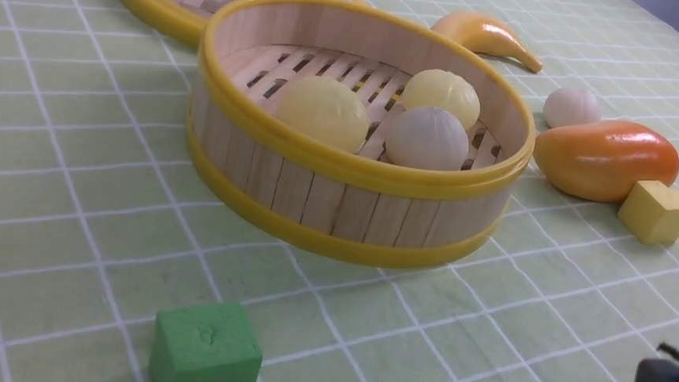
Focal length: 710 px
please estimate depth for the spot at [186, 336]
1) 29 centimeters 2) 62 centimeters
1)
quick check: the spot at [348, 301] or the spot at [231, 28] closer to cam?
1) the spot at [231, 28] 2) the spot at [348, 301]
2)
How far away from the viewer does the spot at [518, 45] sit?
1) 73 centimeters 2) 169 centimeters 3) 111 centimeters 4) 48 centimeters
1)
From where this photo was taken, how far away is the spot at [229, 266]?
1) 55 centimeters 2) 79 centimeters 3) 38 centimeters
3)
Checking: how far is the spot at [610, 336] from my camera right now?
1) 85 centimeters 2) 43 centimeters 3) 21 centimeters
2)
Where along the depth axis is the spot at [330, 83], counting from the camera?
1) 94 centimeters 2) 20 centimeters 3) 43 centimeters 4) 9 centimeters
3)
